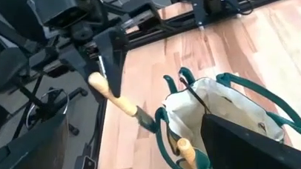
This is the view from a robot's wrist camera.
What lateral offset separates the trowel seen at x=119, y=102 from the gripper's fingertips?
=> Left: 7 mm
how far do I still have to push forward to be even with the trowel seen at x=119, y=102
=> Approximately 182 mm
